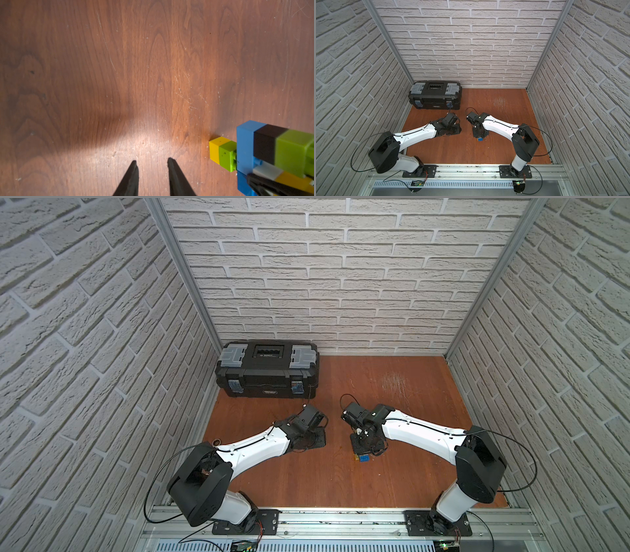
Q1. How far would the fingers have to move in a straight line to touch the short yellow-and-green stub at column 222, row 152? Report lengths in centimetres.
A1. Roughly 13.5 cm.

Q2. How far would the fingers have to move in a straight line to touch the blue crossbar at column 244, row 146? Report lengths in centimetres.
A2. Roughly 12.8 cm.

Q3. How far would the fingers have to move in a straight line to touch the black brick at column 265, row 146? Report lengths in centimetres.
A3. Roughly 13.2 cm.

